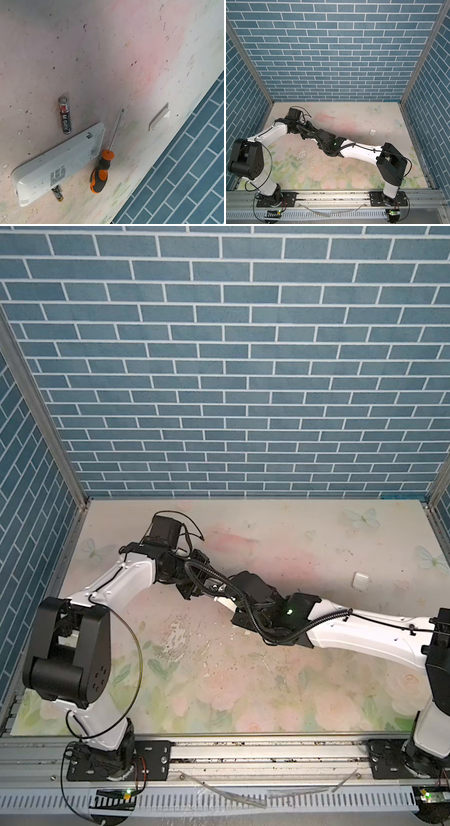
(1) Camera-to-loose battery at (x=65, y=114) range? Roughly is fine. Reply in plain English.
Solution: Measured from the camera, the loose battery at (x=65, y=114) is 8 inches away.
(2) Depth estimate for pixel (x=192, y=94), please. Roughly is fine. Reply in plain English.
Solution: Looking through the camera, pixel (x=192, y=94) is about 24 inches away.
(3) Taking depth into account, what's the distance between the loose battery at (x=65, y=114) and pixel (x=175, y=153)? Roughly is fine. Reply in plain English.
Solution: A straight line from the loose battery at (x=65, y=114) to pixel (x=175, y=153) would be 25 inches long.
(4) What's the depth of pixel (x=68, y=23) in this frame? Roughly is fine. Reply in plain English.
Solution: Looking through the camera, pixel (x=68, y=23) is about 7 inches away.
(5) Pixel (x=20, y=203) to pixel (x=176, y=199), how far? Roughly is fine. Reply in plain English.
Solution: Taking depth into account, pixel (x=20, y=203) and pixel (x=176, y=199) are 25 inches apart.
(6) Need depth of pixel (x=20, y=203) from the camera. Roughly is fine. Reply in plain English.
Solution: Seen from the camera, pixel (x=20, y=203) lies at a depth of 9 inches.
